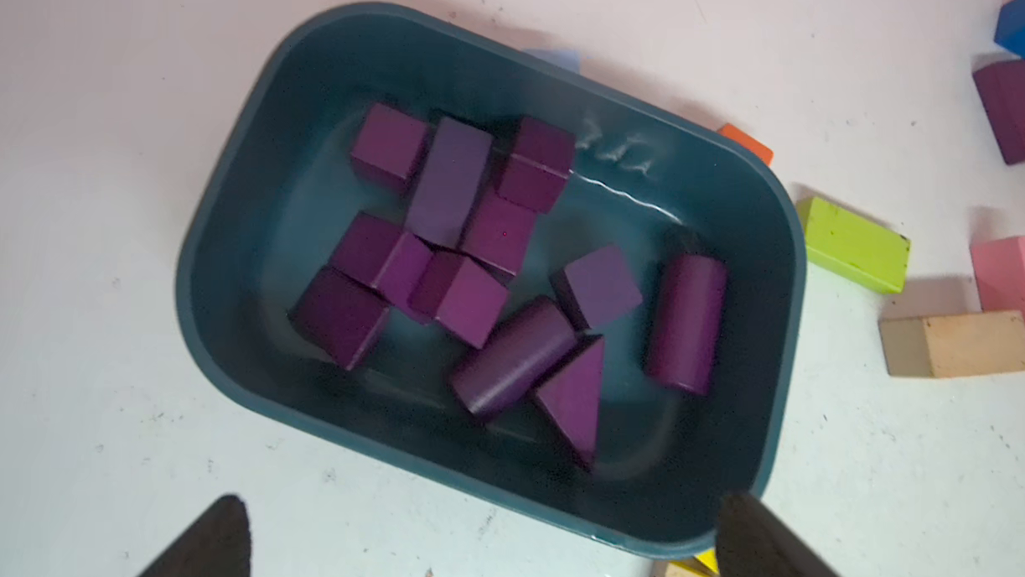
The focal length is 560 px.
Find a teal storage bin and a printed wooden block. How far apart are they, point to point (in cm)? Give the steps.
Teal storage bin: at (666, 193), depth ≈ 29.6 cm
Printed wooden block: at (851, 246), depth ≈ 30.4 cm
Offset in the image plane ≈ 10.5 cm
Depth offset = 30.4 - 29.6 = 0.8 cm
Straight-line distance = √(offset in the image plane² + depth offset²) = √(10.5² + 0.8²) = 10.5 cm
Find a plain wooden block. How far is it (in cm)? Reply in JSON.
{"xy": [957, 343], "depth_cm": 28.3}
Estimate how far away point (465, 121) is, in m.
0.301
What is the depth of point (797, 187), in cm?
32.5
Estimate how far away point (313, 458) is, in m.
0.260
